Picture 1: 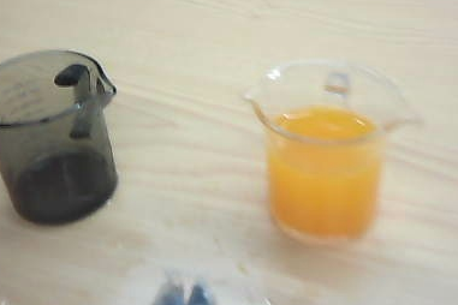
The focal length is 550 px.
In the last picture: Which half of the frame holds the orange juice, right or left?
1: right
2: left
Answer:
1: right
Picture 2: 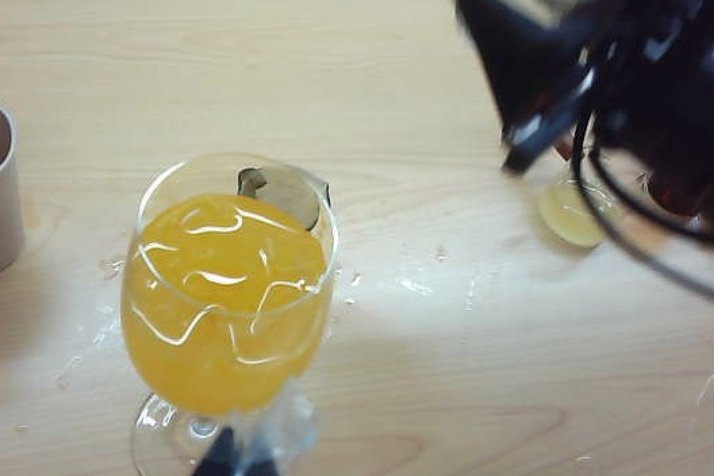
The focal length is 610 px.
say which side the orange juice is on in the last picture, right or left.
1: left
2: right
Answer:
1: left
